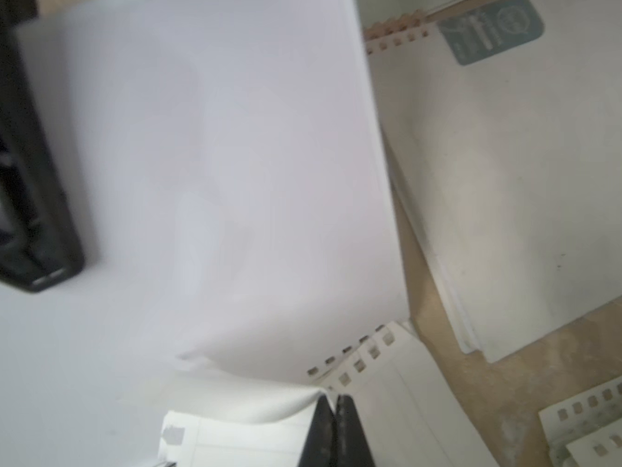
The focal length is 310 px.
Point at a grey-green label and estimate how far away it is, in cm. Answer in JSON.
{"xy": [490, 31], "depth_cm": 20.3}
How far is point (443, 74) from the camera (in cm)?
19.4
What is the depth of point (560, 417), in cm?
17.0
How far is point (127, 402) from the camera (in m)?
0.122
